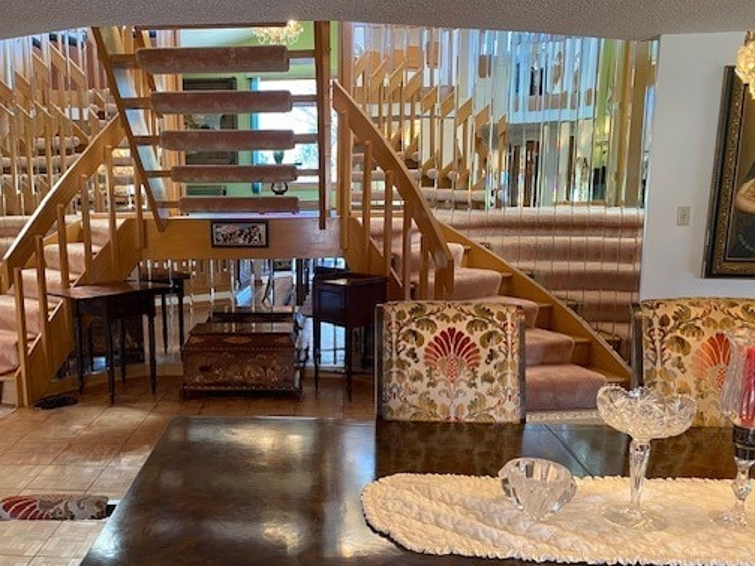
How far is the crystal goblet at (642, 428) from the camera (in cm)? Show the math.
Endpoints: (645, 386), (645, 529)
Physical span ≈ 26.6 cm
Span in pixels = 529 − 386 = 143 px
Focal length ≈ 710 px
Depth = focal length × physical span ÷ span in pixels = 710 × 26.6 ÷ 143 = 132.1 cm
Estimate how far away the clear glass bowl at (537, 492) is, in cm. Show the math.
Endpoints: (500, 485), (576, 486)
Physical span ≈ 13.7 cm
Span in pixels = √((576 − 500)² + (486 − 485)²) = 76 px
Depth = focal length × physical span ÷ span in pixels = 710 × 13.7 ÷ 76 = 128.0 cm
